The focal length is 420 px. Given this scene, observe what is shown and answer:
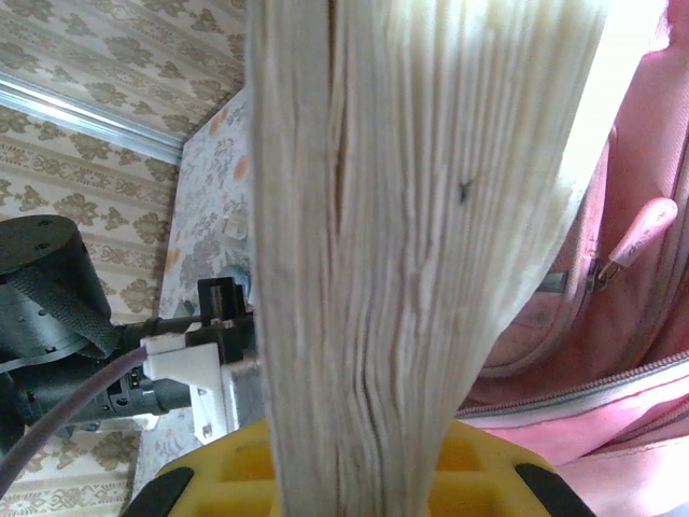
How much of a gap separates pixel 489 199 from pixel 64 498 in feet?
2.96

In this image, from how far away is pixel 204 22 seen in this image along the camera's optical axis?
0.60 metres

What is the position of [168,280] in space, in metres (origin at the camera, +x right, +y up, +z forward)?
(-0.331, -0.041, 0.774)

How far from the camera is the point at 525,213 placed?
0.189 feet

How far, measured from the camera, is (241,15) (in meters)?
0.58

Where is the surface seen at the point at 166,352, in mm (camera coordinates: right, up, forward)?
(-83, -43, 192)

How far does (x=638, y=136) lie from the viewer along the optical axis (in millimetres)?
182

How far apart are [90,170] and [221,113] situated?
29.5 cm

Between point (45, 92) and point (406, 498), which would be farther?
point (45, 92)

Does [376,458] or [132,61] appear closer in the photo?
[376,458]

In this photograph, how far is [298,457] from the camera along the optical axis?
0.06 meters

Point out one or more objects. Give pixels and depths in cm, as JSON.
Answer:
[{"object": "navy book", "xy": [409, 215], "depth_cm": 5.3}]

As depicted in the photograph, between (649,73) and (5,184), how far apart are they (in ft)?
2.94

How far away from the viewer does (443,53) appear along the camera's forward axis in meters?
0.05

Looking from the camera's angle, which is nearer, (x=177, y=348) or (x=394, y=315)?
(x=394, y=315)

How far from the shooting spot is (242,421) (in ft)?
0.59

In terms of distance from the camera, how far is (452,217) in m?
0.05

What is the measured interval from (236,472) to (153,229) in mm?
897
